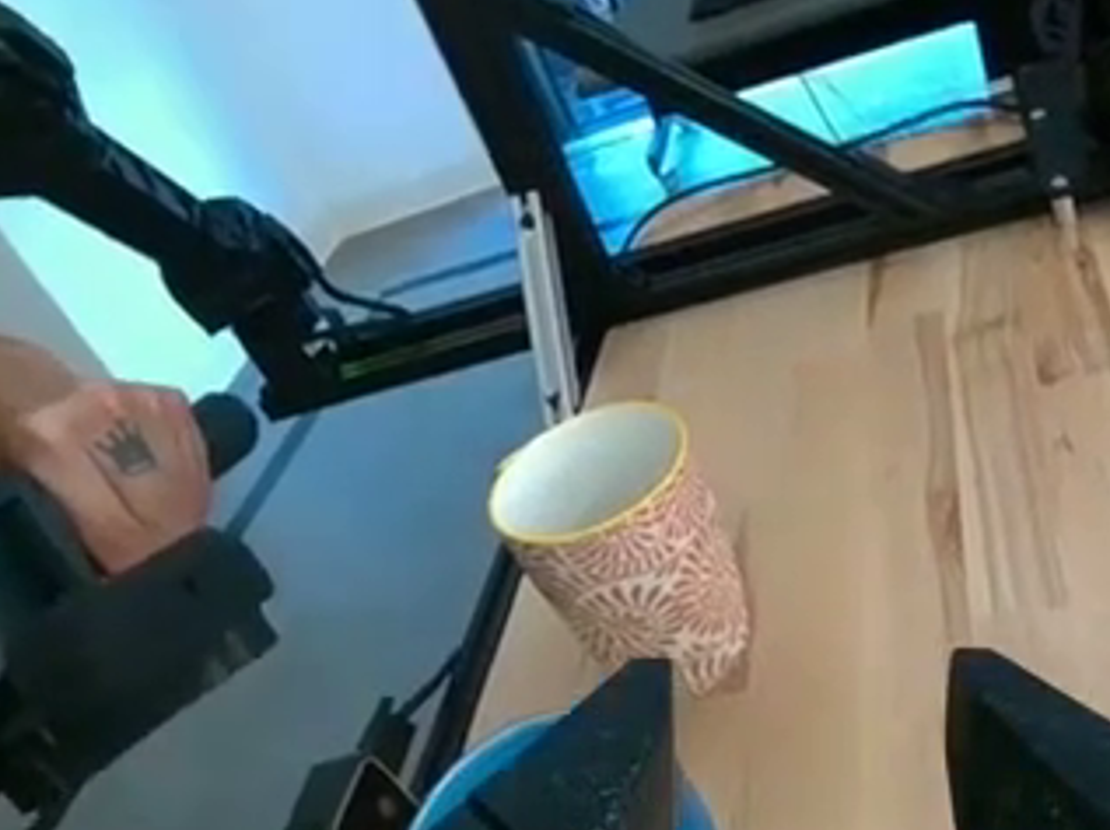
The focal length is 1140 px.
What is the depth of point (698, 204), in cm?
86.7
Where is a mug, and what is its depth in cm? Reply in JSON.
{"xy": [632, 593], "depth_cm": 43.6}
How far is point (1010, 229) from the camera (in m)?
0.693
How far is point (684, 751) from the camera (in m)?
0.460
